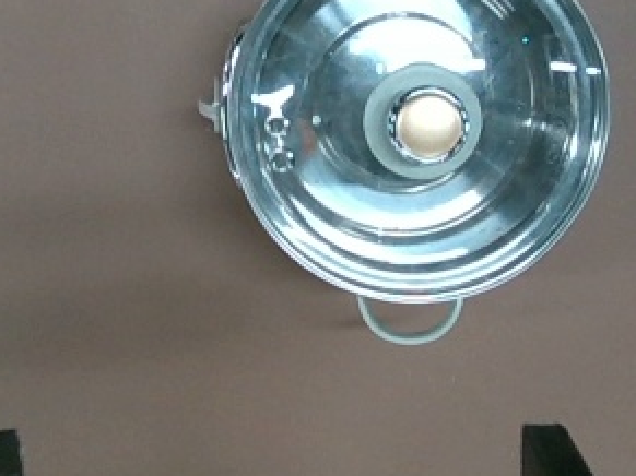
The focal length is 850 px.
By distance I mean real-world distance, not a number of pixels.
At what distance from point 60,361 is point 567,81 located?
449 mm

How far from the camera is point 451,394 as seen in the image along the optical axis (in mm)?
708

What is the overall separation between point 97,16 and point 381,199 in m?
0.259

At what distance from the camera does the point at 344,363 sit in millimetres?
702

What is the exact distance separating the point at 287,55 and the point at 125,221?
20.2 centimetres

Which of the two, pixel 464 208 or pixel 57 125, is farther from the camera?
pixel 57 125

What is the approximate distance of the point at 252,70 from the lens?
1.751 feet

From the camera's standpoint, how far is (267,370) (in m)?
0.702

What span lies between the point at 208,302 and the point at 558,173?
0.294m

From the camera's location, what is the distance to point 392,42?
607 mm

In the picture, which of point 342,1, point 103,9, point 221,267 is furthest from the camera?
point 221,267

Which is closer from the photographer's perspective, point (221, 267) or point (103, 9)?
point (103, 9)

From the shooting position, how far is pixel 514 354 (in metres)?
0.700

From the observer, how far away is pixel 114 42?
0.642m

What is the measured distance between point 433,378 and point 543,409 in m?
0.094

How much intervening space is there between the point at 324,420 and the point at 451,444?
0.349 feet

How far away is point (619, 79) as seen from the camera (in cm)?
65.0

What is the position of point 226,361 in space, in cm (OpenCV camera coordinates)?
(-7.4, 9.8, 70.1)

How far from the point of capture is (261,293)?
0.688 metres

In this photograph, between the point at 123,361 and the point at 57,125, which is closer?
the point at 57,125

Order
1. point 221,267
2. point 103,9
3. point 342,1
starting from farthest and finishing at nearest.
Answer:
point 221,267
point 103,9
point 342,1

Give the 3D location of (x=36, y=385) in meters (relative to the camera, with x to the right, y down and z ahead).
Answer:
(-0.228, 0.117, 0.704)

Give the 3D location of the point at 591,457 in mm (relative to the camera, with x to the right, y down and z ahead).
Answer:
(226, 180, 721)
